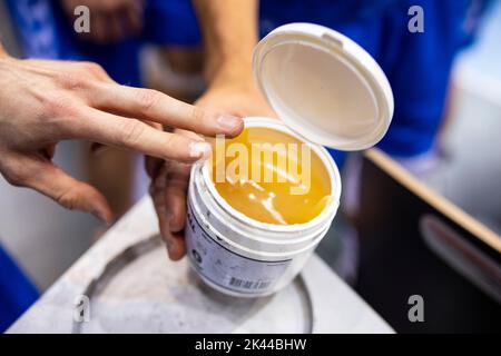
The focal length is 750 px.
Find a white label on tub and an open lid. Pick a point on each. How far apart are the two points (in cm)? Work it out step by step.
White label on tub: at (228, 263), depth ≈ 46.8 cm
Open lid: at (324, 86), depth ≈ 47.9 cm
Gap across the image ≈ 12.8 cm
Depth gap = 47.9 - 46.8 = 1.1 cm
Total distance = √(gap across the image² + depth gap²) = √(12.8² + 1.1²) = 12.8 cm
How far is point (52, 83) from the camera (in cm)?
46.7
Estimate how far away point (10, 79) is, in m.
0.469
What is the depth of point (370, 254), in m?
0.676
